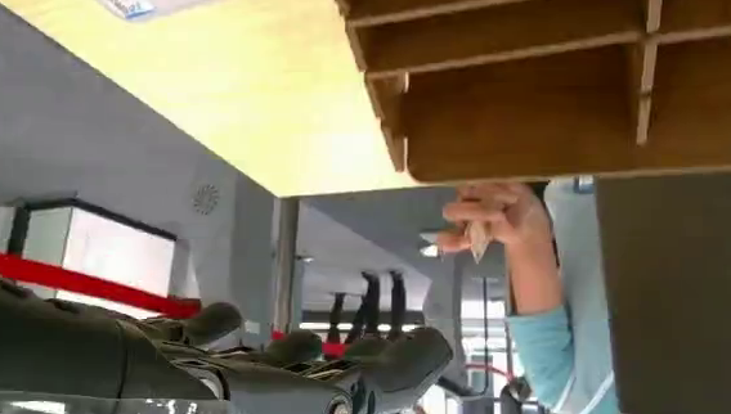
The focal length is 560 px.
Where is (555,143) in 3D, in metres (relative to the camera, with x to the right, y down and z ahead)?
(0.081, -0.028, 0.250)

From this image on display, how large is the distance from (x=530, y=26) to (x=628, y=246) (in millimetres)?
171

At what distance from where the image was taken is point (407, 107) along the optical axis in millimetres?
277

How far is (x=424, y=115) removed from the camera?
0.898 feet

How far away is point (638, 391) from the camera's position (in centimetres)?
28.6

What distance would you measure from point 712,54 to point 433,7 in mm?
128

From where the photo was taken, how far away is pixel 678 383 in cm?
28.4

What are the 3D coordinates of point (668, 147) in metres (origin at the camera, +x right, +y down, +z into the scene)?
(0.120, -0.024, 0.237)

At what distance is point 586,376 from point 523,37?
0.780 m

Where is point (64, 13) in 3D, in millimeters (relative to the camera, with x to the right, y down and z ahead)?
(-206, -134, 359)

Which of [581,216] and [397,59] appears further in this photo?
[581,216]

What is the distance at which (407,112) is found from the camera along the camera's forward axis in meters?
0.277

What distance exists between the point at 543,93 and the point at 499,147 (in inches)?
1.28

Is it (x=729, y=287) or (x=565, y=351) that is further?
(x=565, y=351)

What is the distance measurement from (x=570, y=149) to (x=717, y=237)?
0.437 feet

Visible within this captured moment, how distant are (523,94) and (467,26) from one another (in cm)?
5.5

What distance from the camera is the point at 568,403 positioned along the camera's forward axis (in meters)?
0.896

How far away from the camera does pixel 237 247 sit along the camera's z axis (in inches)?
59.70

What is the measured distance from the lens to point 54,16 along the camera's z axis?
1.185 feet

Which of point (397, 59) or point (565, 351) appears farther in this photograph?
point (565, 351)

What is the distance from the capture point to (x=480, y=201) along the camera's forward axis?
22.95 inches
